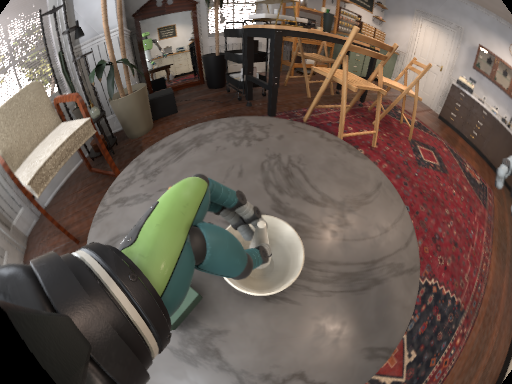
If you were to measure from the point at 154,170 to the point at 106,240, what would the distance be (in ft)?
0.650

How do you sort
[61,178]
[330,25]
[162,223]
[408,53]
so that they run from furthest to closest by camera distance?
[408,53] > [330,25] > [61,178] > [162,223]

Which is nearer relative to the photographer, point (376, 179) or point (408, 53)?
point (376, 179)

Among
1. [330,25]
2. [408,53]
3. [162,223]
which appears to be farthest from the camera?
[408,53]

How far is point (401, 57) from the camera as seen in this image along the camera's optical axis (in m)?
2.626

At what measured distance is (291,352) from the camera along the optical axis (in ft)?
0.603

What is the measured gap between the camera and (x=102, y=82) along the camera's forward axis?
104.2cm

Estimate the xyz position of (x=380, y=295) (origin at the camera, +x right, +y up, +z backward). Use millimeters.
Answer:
(202, -168, -226)

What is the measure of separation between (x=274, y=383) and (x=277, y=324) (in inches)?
3.57

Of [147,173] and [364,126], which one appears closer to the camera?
[147,173]

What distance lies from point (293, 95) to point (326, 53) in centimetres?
72.4

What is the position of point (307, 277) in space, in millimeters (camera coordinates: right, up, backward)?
(78, -129, -256)

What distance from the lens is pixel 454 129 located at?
78.33 inches

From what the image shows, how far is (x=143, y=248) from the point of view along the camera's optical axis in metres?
0.069

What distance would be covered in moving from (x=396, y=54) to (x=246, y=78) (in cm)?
415.4

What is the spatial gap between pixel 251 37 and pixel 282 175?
4.542 ft

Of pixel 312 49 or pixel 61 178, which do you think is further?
pixel 312 49

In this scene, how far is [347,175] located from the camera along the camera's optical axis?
400 mm

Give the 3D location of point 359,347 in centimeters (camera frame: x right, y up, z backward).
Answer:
(15.0, -22.6, -17.6)

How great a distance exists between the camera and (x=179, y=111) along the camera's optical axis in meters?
1.584

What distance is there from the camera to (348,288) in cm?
24.0

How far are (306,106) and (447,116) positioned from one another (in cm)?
320.0

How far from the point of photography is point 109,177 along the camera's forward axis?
101.4cm
